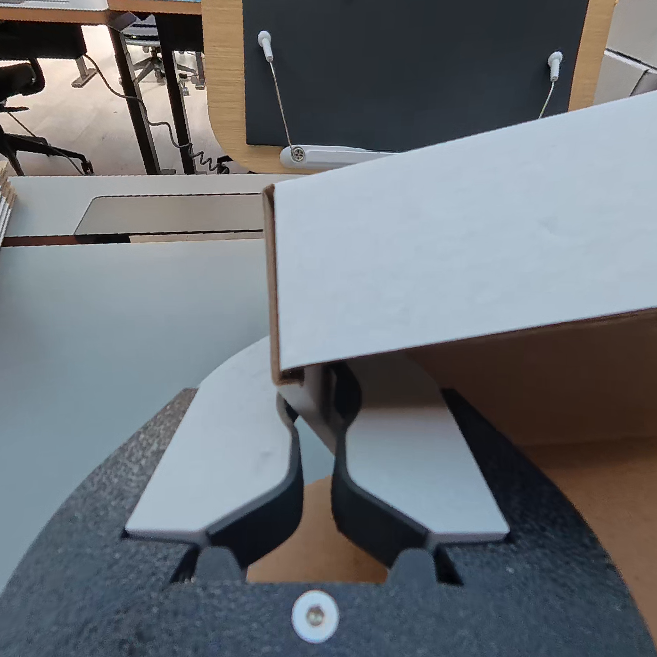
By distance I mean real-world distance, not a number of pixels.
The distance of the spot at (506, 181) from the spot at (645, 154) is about 1.0 inches.
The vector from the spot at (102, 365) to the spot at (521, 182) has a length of 11.9 inches.
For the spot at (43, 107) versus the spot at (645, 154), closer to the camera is the spot at (645, 154).
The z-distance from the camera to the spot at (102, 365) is 11.3 inches.
